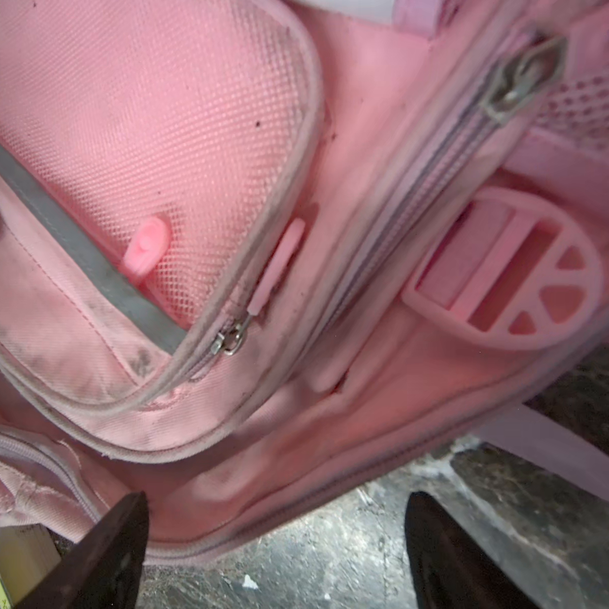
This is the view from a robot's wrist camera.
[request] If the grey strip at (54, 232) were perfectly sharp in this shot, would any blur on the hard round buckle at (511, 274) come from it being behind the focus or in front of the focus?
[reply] In front of the focus
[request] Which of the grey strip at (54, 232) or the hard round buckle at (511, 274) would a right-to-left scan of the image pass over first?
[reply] The hard round buckle
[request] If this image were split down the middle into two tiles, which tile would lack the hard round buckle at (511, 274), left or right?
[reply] Left
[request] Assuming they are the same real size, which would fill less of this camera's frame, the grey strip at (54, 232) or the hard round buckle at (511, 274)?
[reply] The grey strip
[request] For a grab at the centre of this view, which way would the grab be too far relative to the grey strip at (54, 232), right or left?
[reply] Right
